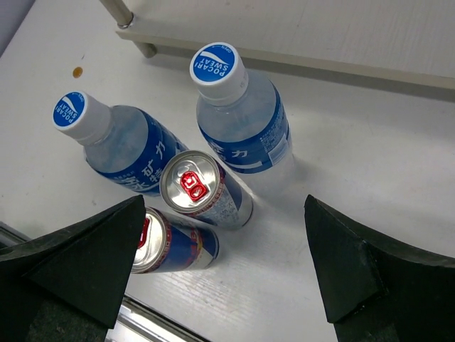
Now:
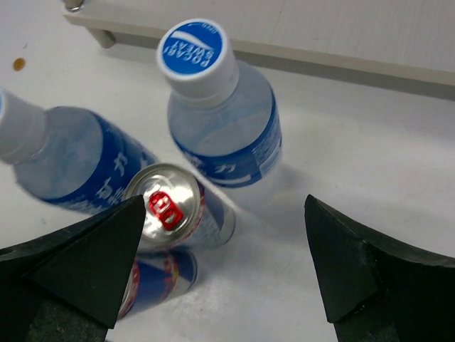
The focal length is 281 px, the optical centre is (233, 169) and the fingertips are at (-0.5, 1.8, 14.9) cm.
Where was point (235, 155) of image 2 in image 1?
[247, 143]
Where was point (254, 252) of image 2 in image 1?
[268, 235]
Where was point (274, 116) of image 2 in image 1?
[278, 112]
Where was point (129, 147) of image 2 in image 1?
[166, 138]
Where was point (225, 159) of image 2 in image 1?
[238, 146]
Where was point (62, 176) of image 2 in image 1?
[117, 157]
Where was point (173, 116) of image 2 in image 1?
[200, 111]
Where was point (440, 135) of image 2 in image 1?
[445, 135]
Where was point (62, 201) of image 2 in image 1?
[116, 176]
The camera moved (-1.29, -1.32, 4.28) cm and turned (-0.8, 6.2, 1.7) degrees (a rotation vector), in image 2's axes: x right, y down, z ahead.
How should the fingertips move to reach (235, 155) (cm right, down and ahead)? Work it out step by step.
In image 1: (247, 143)
Lens distortion: small
With the camera's turn undone = (247, 143) rotated by (0.8, -6.2, -1.7) degrees = (216, 139)
Disparity in x = 216 − 235 = -19 px
Pixels from centre = 216 − 233 = -17 px
Depth = (focal length × move right − pixels from centre × move ahead) ÷ disparity = (281 × (-1.29) − (-17) × 4.28) ÷ (-19) = (-362.49 − (-72.76)) ÷ (-19) = -289.73 ÷ (-19) = 15.2 cm
Right of the camera = (x − centre x) × depth ÷ focal length = (235 − 233) × 15.2 ÷ 281 = 0.1 cm
Down from the camera = (y − centre y) × depth ÷ focal length = (155 − 169) × 15.2 ÷ 281 = -0.8 cm
Offset = (right, down, depth) − fingertips = (0.1, -0.8, 15.2) − (-0.5, 1.8, 14.9) = (0.6, -2.6, 0.3) cm
Between the fingers? no
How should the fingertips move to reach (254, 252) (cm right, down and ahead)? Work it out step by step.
In image 1: (268, 235)
Lens distortion: small
With the camera's turn undone = (268, 235) rotated by (0.8, -6.2, -1.7) degrees = (239, 230)
Disparity in y = 230 − 252 = -22 px
Pixels from centre = 230 − 169 = 61 px
Depth = (focal length × move down − pixels from centre × move ahead) ÷ disparity = (281 × (-1.32) − 61 × 4.28) ÷ (-22) = (-370.92 − 261.08) ÷ (-22) = -632 ÷ (-22) = 28.7 cm
Right of the camera = (x − centre x) × depth ÷ focal length = (254 − 233) × 28.7 ÷ 281 = 2.1 cm
Down from the camera = (y − centre y) × depth ÷ focal length = (252 − 169) × 28.7 ÷ 281 = 8.5 cm
Offset = (right, down, depth) − fingertips = (2.1, 8.5, 28.7) − (-0.5, 1.8, 14.9) = (2.6, 6.7, 13.8) cm
Between the fingers? no
